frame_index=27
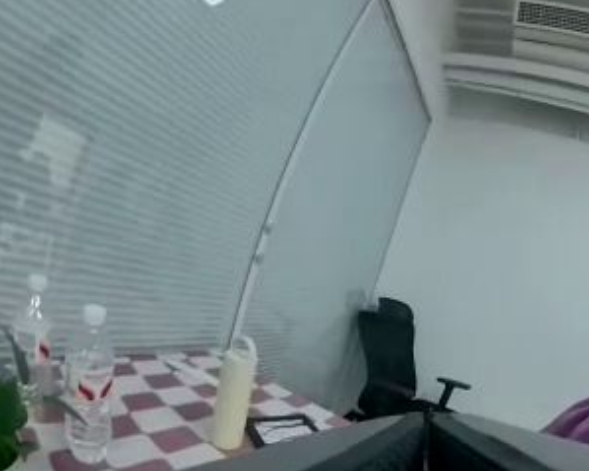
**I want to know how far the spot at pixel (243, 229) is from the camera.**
about 105 centimeters

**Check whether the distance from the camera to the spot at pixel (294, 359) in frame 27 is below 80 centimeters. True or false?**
false

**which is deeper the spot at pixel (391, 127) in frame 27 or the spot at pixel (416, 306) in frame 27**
the spot at pixel (416, 306) in frame 27

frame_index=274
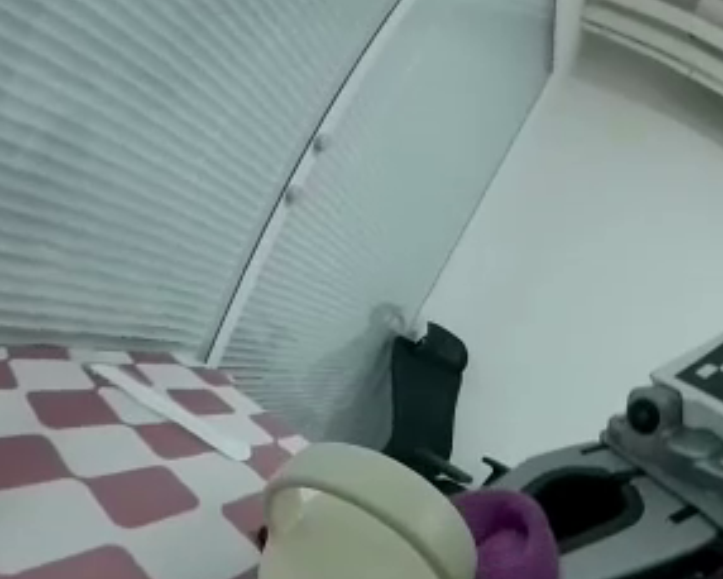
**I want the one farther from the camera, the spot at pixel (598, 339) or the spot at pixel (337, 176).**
the spot at pixel (598, 339)

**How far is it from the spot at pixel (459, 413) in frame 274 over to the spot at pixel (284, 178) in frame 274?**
about 140 centimeters

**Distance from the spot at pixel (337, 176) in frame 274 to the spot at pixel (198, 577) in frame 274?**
about 76 centimeters

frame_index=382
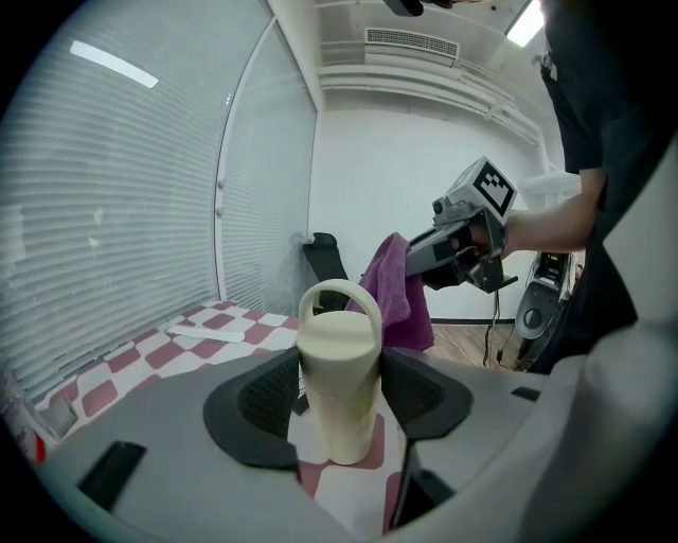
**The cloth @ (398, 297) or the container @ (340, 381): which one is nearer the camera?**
the container

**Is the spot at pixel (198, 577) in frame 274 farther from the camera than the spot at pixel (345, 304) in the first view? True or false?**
false

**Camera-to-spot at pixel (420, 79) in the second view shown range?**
about 91 centimeters

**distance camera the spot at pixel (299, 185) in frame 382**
about 125 centimeters

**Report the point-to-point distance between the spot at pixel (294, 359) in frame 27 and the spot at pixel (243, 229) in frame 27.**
about 70 centimeters

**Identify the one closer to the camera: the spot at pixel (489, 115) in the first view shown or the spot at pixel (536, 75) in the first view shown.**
the spot at pixel (536, 75) in the first view shown

